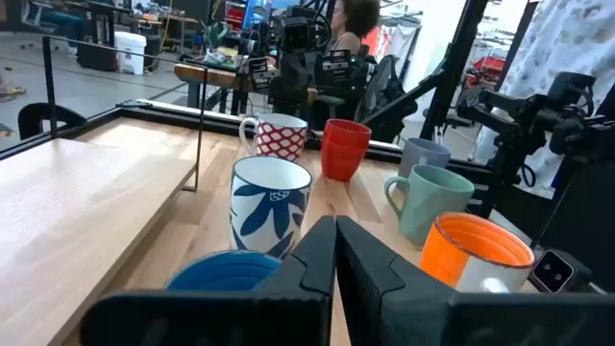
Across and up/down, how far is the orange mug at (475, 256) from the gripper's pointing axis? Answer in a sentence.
It's 12.7 centimeters to the right and 9.5 centimeters down in the gripper's frame.
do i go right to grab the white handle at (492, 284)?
yes
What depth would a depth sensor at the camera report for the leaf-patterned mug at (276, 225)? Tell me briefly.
Depth: 31.1 centimeters.
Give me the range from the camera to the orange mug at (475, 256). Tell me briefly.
The depth is 25.8 centimeters.
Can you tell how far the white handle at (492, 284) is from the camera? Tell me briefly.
Looks like 25.3 centimeters.
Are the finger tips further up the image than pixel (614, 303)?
Yes.
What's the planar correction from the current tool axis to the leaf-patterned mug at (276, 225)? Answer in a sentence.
The gripper should go 4.4 centimeters to the left and 9.7 centimeters down.
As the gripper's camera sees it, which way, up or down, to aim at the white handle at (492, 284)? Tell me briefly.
Down.
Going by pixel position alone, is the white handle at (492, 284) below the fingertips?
Yes.
